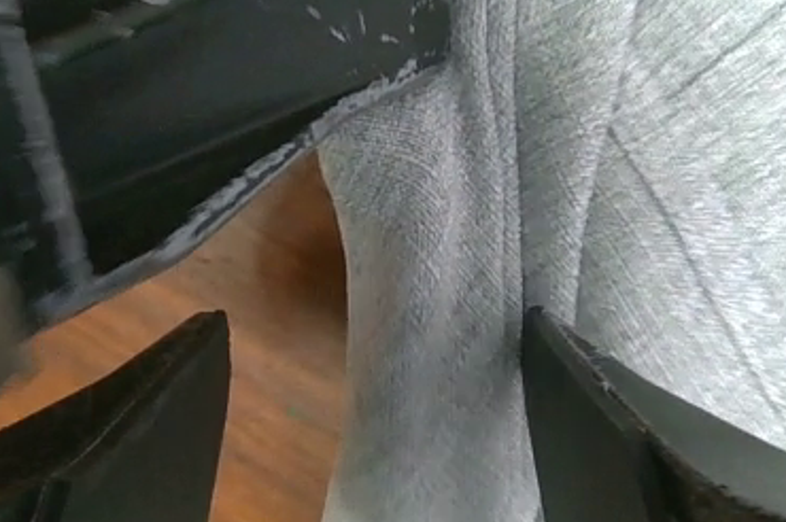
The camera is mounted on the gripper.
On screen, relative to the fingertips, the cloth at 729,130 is higher.
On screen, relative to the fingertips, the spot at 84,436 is lower.
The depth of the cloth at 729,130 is 14.8cm.
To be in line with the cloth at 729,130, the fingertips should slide 6.3cm to the right.
